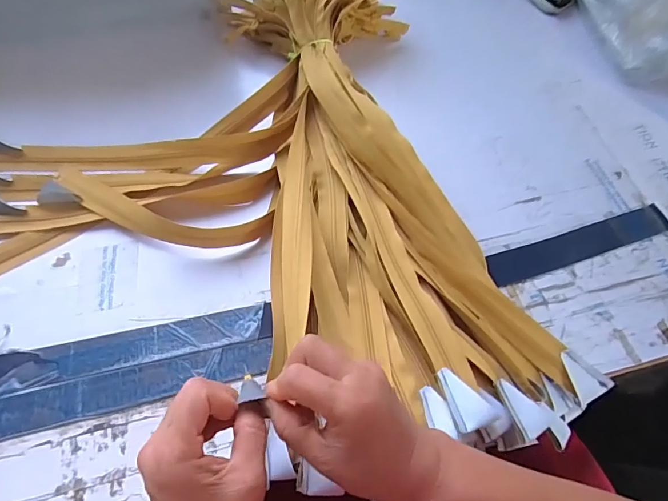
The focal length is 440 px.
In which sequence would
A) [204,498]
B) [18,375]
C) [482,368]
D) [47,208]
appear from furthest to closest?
1. [47,208]
2. [18,375]
3. [482,368]
4. [204,498]

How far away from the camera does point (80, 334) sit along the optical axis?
447mm

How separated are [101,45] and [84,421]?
0.513m

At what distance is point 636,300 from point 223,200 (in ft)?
1.570

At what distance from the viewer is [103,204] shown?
19.20 inches

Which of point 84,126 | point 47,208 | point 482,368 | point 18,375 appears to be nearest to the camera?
point 482,368

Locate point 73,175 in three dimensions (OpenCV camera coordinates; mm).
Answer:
(-304, -88, 505)

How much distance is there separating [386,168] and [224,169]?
195 mm

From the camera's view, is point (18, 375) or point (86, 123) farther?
point (86, 123)

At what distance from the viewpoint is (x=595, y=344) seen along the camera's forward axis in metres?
0.469

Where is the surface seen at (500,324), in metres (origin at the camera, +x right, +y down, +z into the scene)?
(0.165, 0.073, 0.439)

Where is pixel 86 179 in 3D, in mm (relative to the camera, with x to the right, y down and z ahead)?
(-289, -83, 505)

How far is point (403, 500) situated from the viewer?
0.291 m

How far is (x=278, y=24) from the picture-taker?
0.610 m

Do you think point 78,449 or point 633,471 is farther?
point 633,471

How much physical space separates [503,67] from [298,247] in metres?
0.475

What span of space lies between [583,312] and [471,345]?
6.98 inches

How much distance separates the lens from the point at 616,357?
45.9cm

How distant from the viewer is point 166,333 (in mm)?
448

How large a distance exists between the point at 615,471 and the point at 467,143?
57.7cm

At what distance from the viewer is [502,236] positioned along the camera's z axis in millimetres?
524

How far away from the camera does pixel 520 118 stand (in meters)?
0.607
